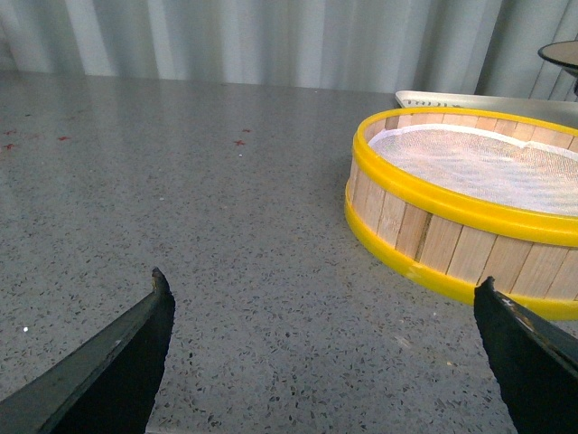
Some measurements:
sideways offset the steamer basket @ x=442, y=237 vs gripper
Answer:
Right by 8.2 cm.
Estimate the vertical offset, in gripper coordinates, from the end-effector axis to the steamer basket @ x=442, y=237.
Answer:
Down by 4.4 cm.
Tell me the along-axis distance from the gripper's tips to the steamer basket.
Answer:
Roughly 10.1 cm.
